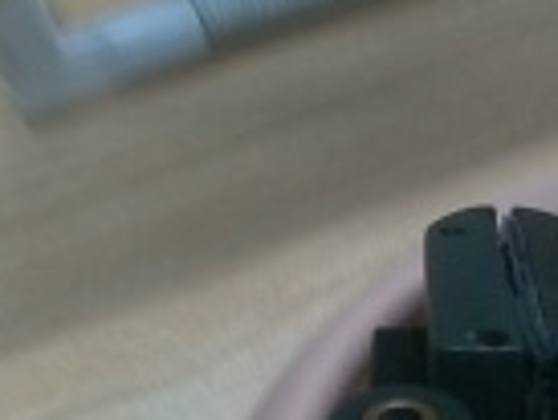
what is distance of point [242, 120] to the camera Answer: 166 millimetres
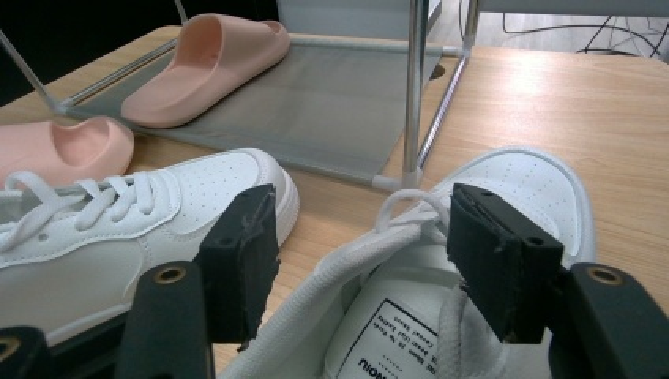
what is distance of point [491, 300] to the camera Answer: 79 millimetres
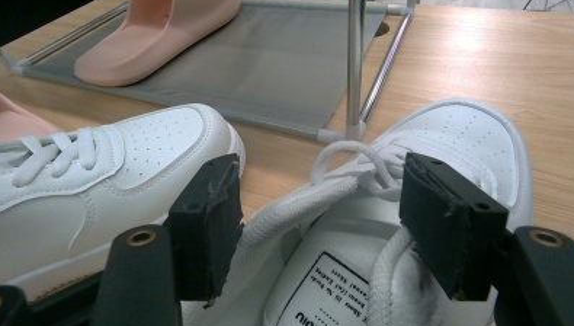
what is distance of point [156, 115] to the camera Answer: 230 millimetres
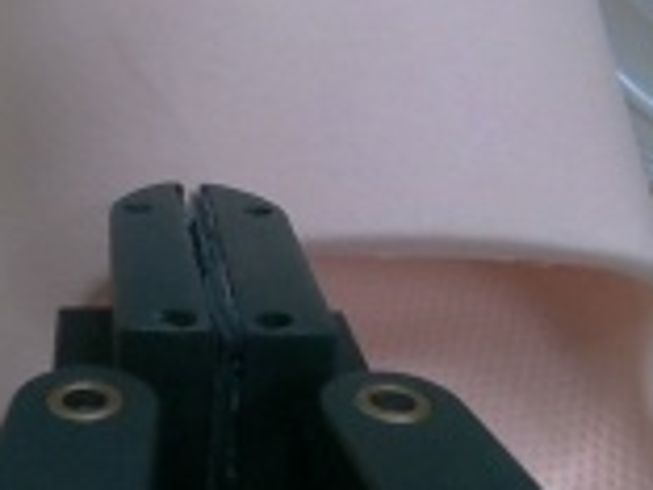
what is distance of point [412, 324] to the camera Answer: 150 millimetres
